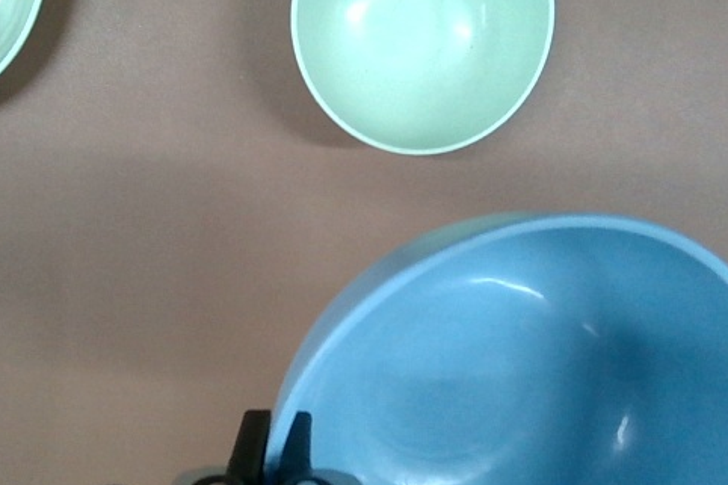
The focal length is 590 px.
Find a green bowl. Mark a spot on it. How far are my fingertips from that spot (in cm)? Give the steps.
Where the fingertips would meet: at (276, 466), depth ≈ 16.4 cm
Green bowl: at (423, 0), depth ≈ 33.4 cm
Ahead = object depth - fingertip depth = 33.4 - 16.4 = 17.0 cm
Right of the fingertips ≈ 7.4 cm
Down from the fingertips ≈ -20.2 cm
Total distance = √(ahead² + right² + down²) = √(17.0² + 7.4² + (-20.2)²) = 27.4 cm
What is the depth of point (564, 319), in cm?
18.4
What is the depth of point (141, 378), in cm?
39.0
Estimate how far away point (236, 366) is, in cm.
39.1
